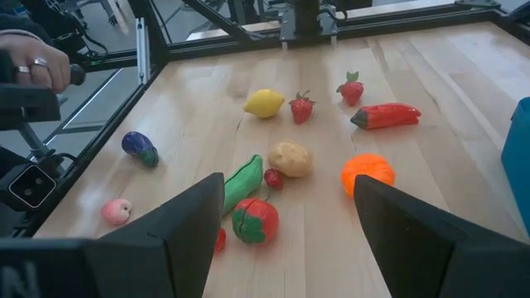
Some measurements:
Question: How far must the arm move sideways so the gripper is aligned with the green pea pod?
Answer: 3.4cm left or so.

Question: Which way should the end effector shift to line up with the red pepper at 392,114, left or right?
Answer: The red pepper at 392,114? right.

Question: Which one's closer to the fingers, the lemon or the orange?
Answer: That would be the orange.

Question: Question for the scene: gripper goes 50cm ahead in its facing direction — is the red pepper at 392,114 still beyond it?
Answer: no

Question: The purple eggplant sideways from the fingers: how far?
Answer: From here, 19.3cm left.

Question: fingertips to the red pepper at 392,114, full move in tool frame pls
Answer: The gripper should go 15.7cm right, 2.7cm down and 24.5cm forward.

